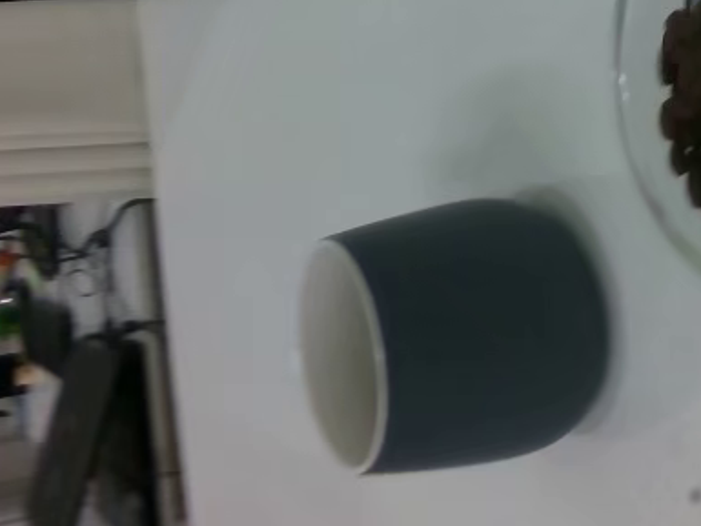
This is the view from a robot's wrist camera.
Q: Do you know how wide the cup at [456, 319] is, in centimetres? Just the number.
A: 11.2
